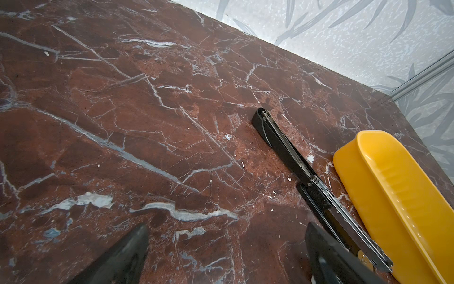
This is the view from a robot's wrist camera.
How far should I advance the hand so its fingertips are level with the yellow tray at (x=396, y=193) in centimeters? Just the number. 19.2
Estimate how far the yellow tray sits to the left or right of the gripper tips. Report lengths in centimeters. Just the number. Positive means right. +36.8
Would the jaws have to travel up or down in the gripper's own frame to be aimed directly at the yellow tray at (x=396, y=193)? down
